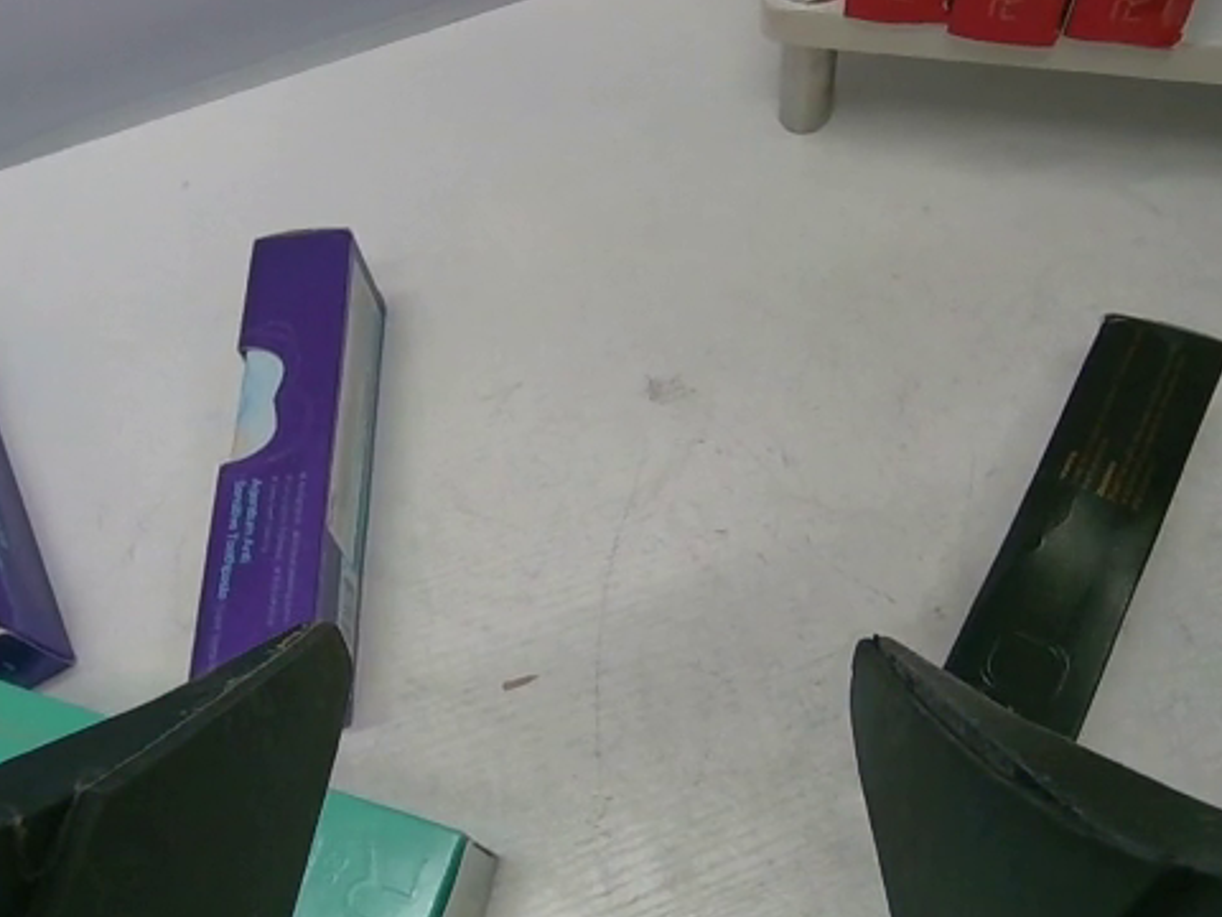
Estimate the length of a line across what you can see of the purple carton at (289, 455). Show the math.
True size ≈ 5.1 cm
Edges: (231, 448), (370, 467)
Size in the image = √((370 - 231)² + (467 - 448)²) = 140 px
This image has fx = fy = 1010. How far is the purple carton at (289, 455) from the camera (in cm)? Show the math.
Depth = focal length × true size / size in the image = 1010 × 5.1 / 140 = 36.8 cm
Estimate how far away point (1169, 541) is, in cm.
34.4
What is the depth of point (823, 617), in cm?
34.6
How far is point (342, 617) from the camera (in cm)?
34.3
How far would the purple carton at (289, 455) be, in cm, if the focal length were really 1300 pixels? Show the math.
Depth = focal length × true size / size in the image = 1300 × 5.1 / 140 = 47.4 cm
